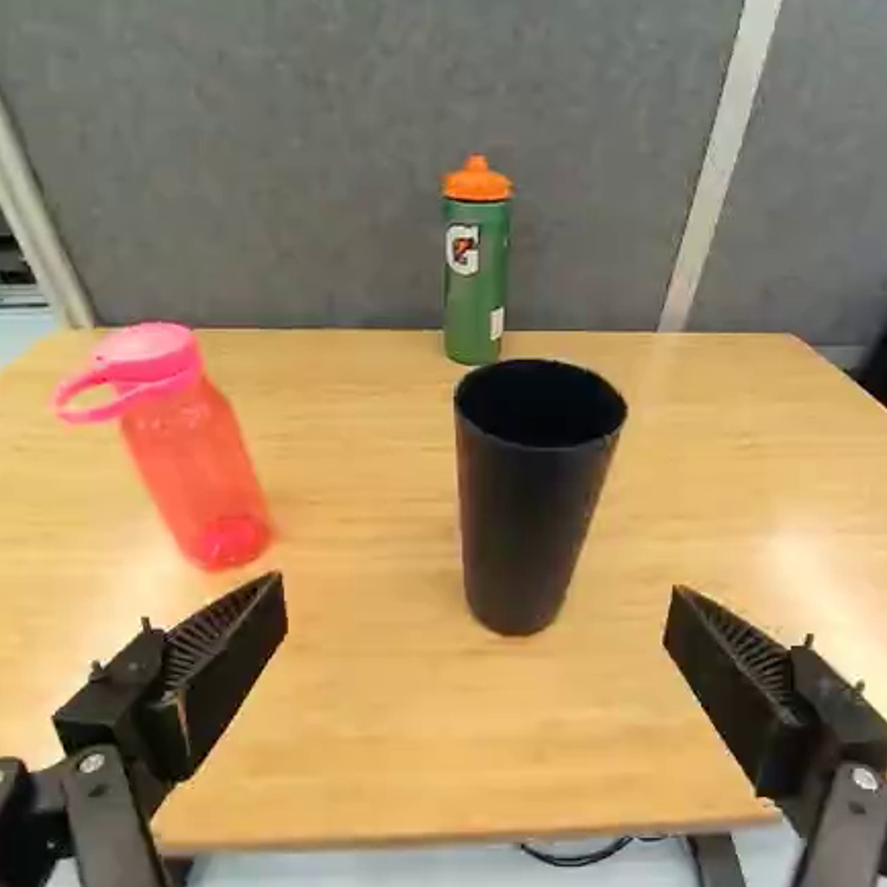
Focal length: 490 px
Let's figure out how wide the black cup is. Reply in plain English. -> 2.8 inches, roughly.
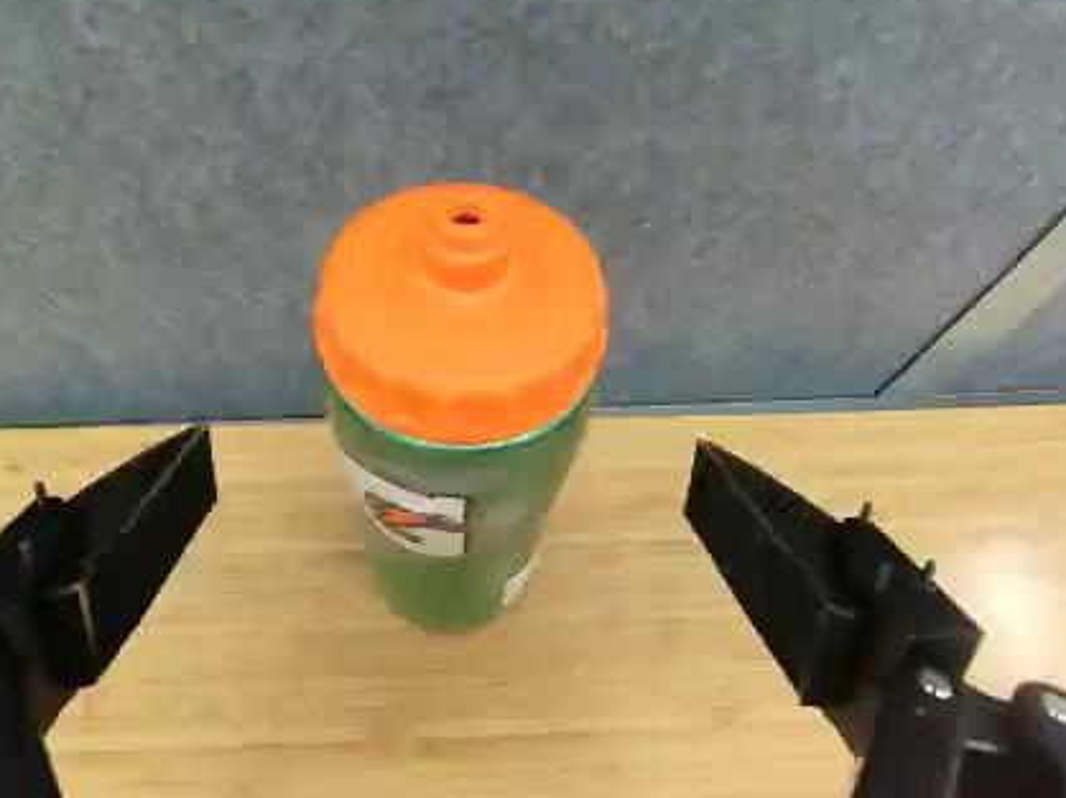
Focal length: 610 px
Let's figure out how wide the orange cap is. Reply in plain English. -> 2.5 inches, roughly.
